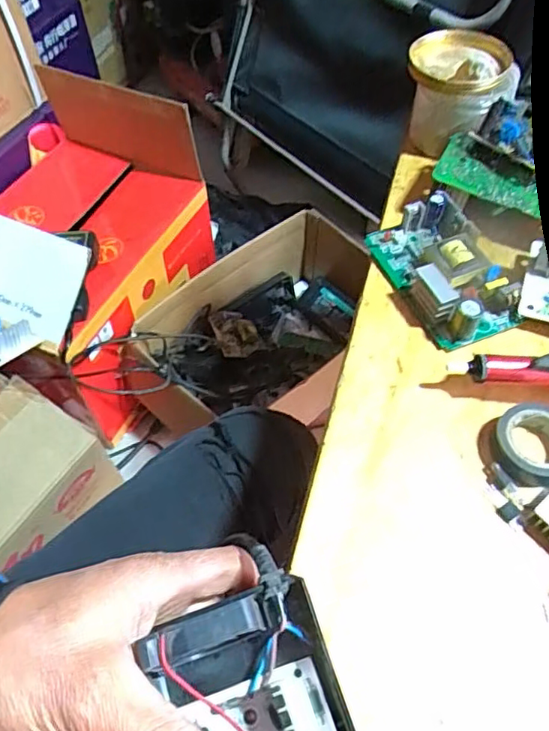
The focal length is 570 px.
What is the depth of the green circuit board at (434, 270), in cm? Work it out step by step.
Opposite edges: (405, 206), (500, 333)
Real size ≈ 11.9 cm
Size in pixels = √((500 - 405)² + (333 - 206)²) = 159 px
Distance = focal length × real size / size in pixels = 570 × 11.9 / 159 = 42.7 cm
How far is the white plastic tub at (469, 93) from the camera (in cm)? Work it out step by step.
Opposite edges: (438, 30), (437, 158)
Real size ≈ 11.6 cm
Size in pixels = √((438 - 437)² + (158 - 30)²) = 128 px
Distance = focal length × real size / size in pixels = 570 × 11.6 / 128 = 51.7 cm
